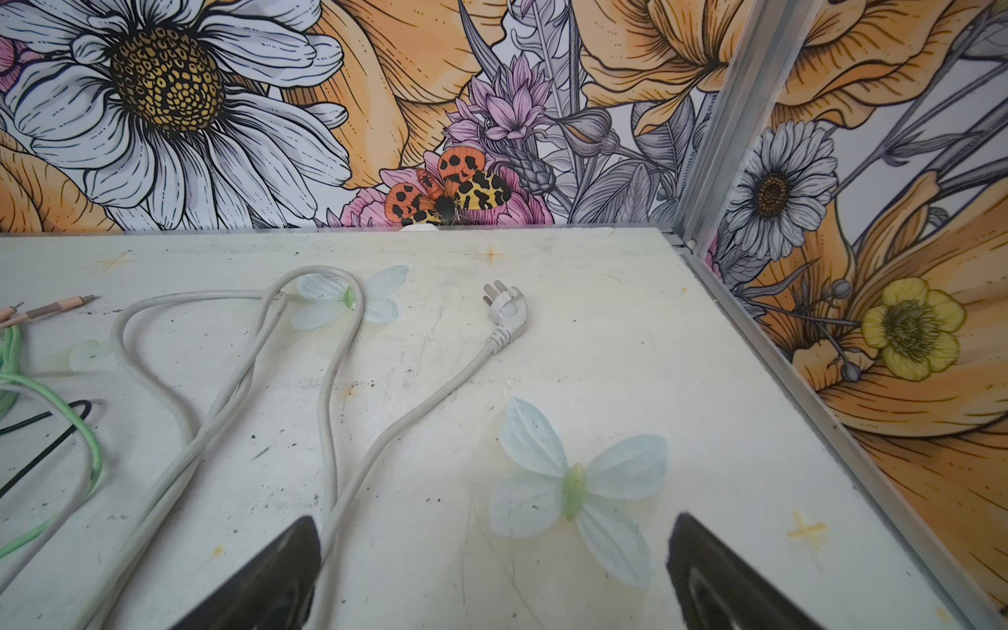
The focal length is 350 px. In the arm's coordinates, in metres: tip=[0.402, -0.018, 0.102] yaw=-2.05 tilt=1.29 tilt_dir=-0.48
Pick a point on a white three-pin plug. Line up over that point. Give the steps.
White three-pin plug: pixel (504, 314)
Spot straight below the gripper: (489, 619)
Error right in the picture ≈ 0.012 m
Error up in the picture ≈ 0.184 m
Picture right, in the arm's axes = (cos(yaw), sin(yaw)) = (cos(-2.05), sin(-2.05)) = (-0.461, -0.887)
Picture up, in the arm's axes = (-sin(yaw), cos(yaw)) = (0.887, -0.461)
Move = error right × picture right + error up × picture up = 0.012 × (-0.461, -0.887) + 0.184 × (0.887, -0.461) = (0.158, -0.095) m
Target = tip + move = (0.402, -0.018) + (0.158, -0.095) = (0.560, -0.113) m
Length of the move = √(0.158² + (-0.095)²) = 0.184 m
Lined up already (within 0.02 m)? 0.184 ≥ 0.02, so no
